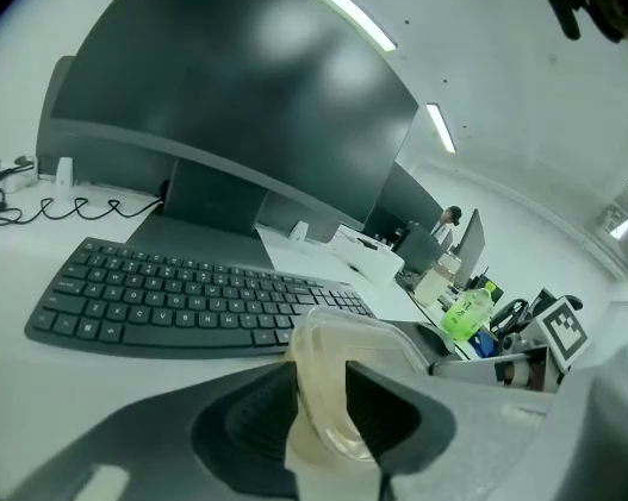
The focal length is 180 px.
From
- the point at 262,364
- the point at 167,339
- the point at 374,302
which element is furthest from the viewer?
the point at 374,302

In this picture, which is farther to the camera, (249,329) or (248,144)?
(248,144)

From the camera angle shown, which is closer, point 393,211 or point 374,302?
point 374,302

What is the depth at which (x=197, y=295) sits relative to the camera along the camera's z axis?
15.0 cm

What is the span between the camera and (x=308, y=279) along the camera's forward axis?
11.38 inches

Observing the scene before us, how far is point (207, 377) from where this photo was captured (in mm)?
104

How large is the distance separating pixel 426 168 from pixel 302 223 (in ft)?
14.077

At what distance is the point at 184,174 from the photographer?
0.245m

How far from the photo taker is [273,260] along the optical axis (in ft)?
1.047

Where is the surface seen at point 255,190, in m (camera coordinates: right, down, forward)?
(-0.105, -0.109, 0.315)

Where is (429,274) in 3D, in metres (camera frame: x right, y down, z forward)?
(0.395, 0.074, 0.547)

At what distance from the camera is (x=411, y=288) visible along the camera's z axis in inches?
23.86

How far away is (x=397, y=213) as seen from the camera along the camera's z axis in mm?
893

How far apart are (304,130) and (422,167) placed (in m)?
4.450

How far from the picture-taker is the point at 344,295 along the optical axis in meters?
0.295

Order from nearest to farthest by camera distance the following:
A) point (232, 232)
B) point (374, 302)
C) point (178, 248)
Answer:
1. point (178, 248)
2. point (232, 232)
3. point (374, 302)

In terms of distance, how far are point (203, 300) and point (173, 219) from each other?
7.56 inches

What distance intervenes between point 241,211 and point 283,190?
0.107 metres

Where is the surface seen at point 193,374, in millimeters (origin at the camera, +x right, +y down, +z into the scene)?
(-91, 89, 100)

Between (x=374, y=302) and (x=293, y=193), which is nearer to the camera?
(x=293, y=193)

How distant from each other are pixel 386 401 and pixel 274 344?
120 mm

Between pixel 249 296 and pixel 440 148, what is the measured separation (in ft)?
14.741

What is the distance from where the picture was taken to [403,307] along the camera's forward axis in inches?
17.21
